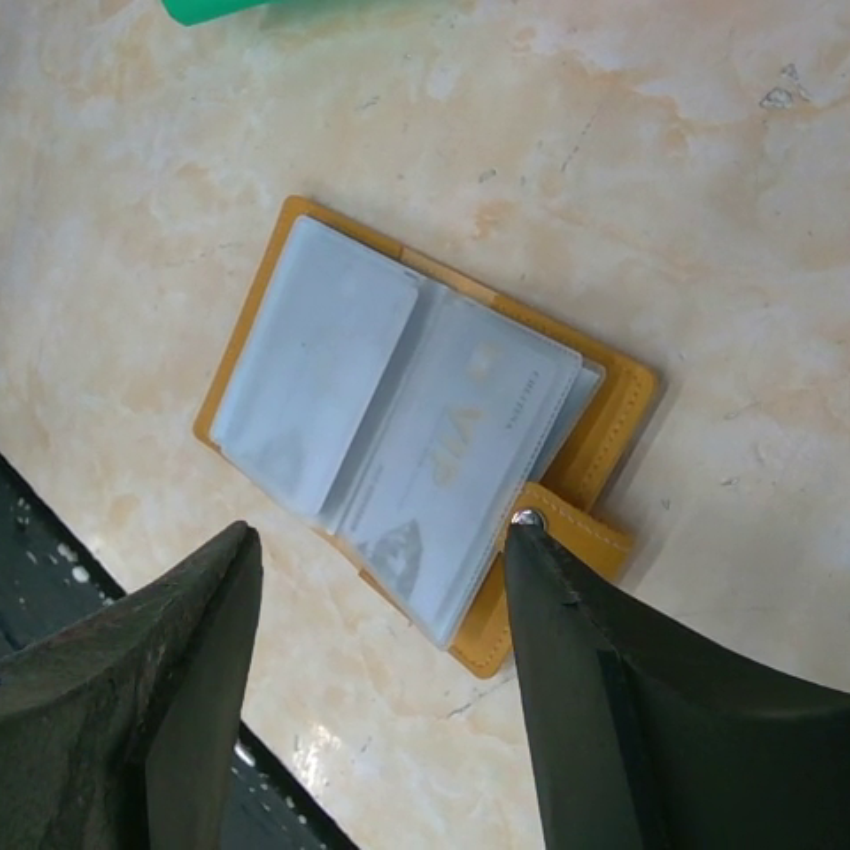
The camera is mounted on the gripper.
Query: To put the card holder at (564, 494) dead centre, is aiming the camera a bit more to the left the correct fix? Format: JSON
Result: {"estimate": "no"}
Query: Pulling the card holder at (564, 494) to centre it in the picture: is the trailing edge its left or right side? Format: JSON
Result: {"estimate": "right"}
